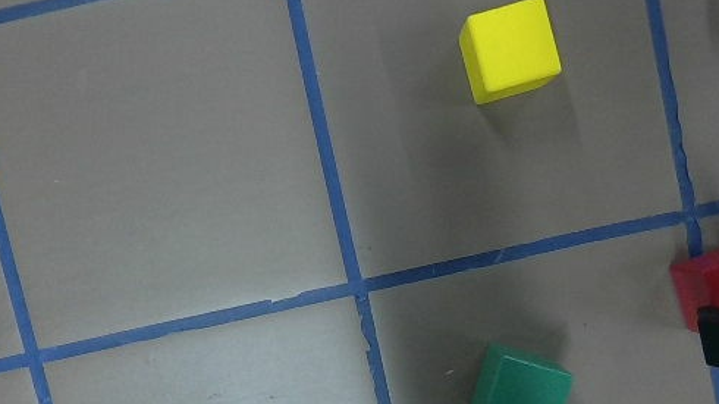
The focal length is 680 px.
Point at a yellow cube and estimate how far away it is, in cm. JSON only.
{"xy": [508, 43], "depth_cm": 42.8}
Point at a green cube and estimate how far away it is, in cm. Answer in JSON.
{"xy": [521, 397], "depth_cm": 44.1}
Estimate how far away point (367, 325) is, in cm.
48.8
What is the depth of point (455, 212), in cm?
48.2
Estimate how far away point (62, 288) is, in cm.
48.6
